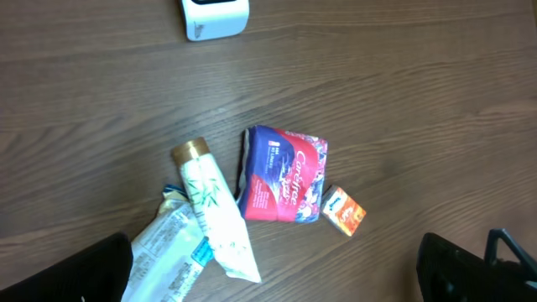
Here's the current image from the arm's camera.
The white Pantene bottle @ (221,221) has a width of 5.3 cm.
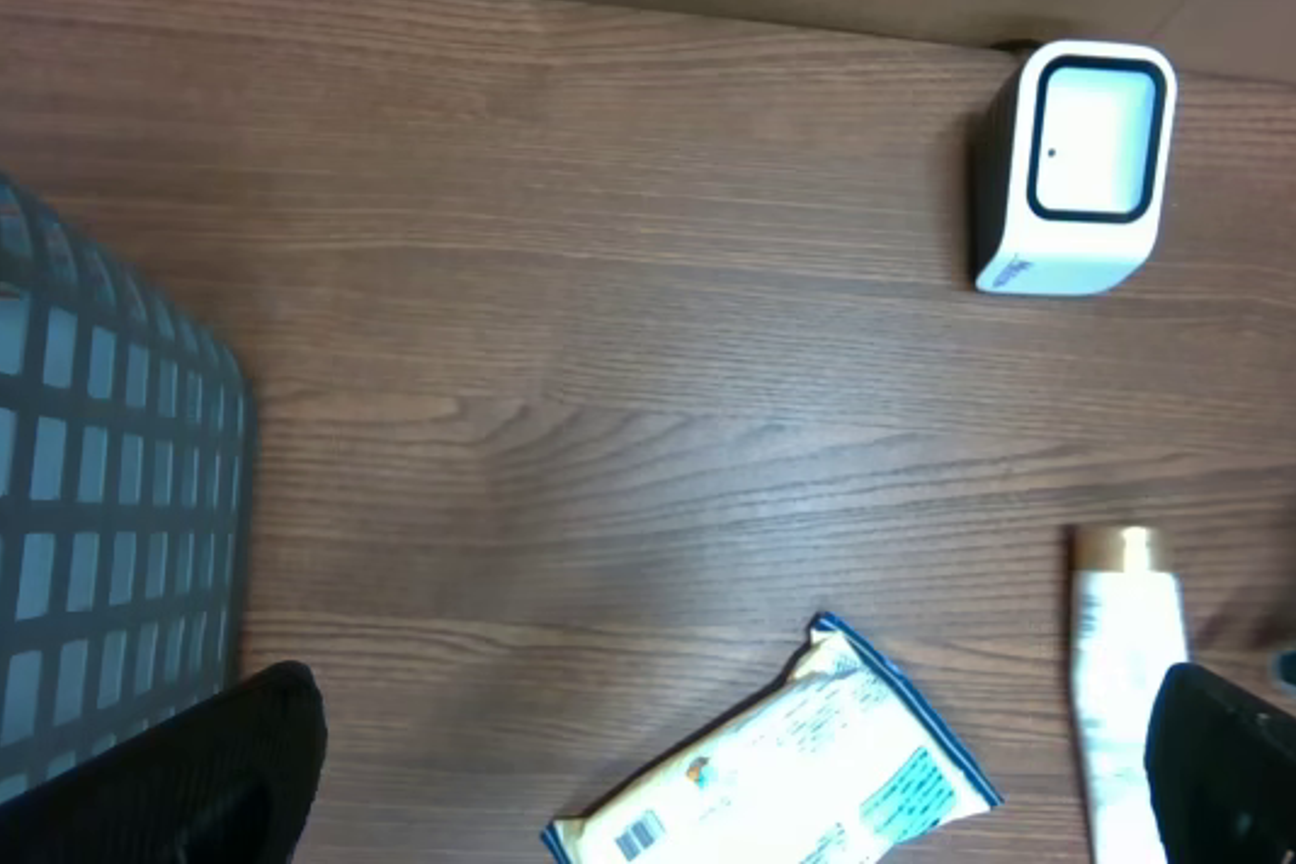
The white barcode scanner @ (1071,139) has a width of 10.5 cm.
